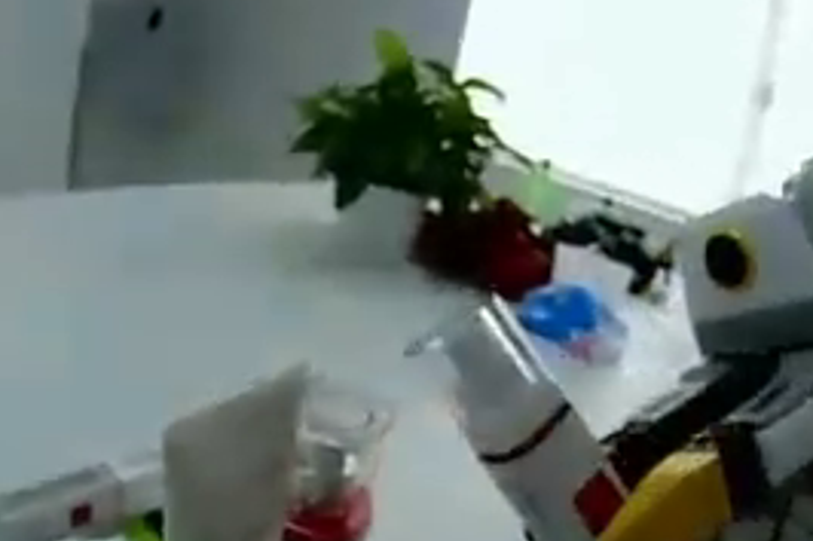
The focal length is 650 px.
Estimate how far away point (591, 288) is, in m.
0.84
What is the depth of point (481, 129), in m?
1.01
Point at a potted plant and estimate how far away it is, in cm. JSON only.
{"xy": [404, 145], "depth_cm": 94.9}
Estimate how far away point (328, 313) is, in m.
0.79
